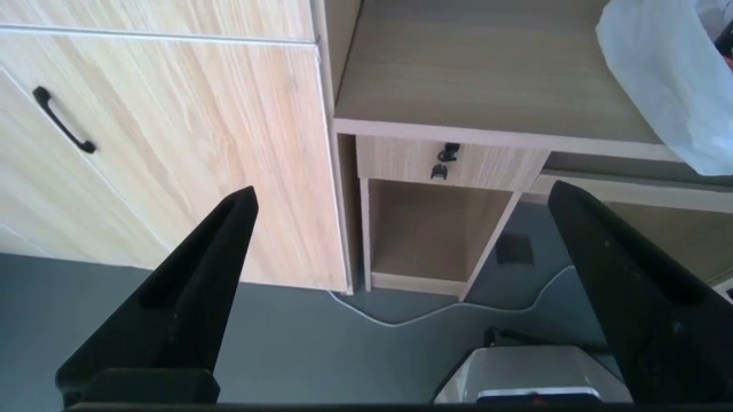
> dist the open cubby at 441,234 to the spot at pixel 110,353?
About 95.3 cm
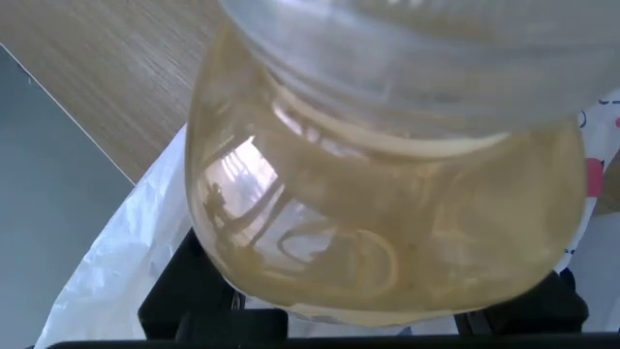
> dist the spot at pixel 611,126 to the spot at pixel 215,20?
About 26.0 cm
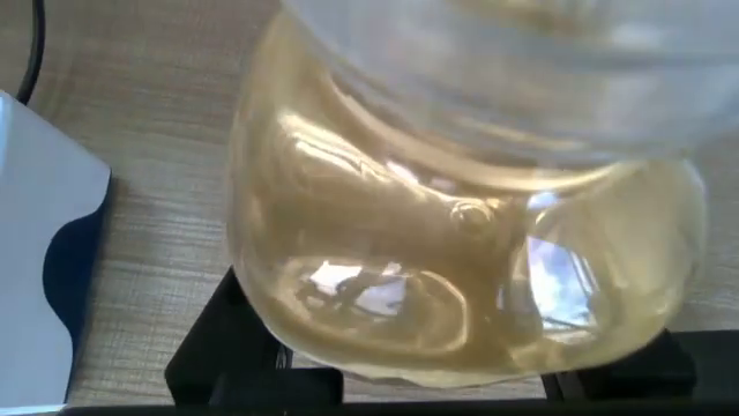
> dist the spot at pixel 669,113 to the spot at pixel 540,108?
About 8.2 cm
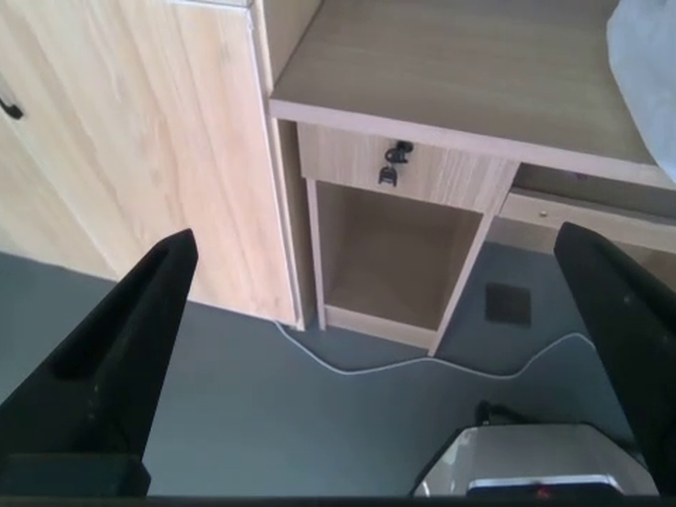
> dist the spot at pixel 259,259 to the open cubby at 387,254?
About 34.7 cm
